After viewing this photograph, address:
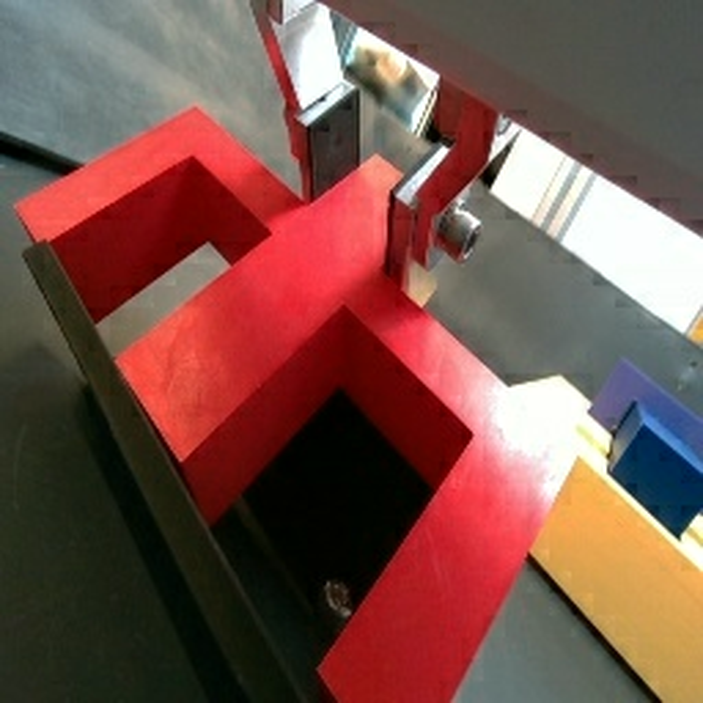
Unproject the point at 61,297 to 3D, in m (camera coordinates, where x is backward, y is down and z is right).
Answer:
(-0.105, -0.010, -0.070)

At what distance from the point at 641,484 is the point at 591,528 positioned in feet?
0.106

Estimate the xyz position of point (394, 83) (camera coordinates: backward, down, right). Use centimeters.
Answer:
(-286.4, -134.7, 33.8)

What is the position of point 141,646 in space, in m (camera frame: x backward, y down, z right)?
(-0.098, 0.051, -0.047)

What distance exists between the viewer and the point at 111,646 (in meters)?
0.095

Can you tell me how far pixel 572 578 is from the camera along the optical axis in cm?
22.6

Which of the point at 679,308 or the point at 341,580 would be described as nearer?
the point at 341,580

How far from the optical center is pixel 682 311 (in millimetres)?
526

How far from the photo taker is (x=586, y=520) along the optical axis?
0.223 meters

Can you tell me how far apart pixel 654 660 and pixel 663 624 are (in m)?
0.014

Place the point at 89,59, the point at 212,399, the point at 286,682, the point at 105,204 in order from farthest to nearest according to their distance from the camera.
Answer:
the point at 89,59, the point at 105,204, the point at 212,399, the point at 286,682

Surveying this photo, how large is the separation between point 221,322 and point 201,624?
5.9 cm

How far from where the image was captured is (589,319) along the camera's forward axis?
1.629 ft

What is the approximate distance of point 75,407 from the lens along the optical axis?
13.6cm

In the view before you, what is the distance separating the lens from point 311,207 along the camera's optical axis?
13.5cm

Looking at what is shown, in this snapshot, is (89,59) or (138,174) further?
(89,59)

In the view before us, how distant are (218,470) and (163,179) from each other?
79mm

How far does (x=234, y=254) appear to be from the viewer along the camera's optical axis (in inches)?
5.74

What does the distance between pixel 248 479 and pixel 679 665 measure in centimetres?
22.0

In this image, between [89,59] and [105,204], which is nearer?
[105,204]

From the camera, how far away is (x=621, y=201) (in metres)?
0.562

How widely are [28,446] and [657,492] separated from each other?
10.73 inches

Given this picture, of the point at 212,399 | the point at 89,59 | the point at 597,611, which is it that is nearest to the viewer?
the point at 212,399
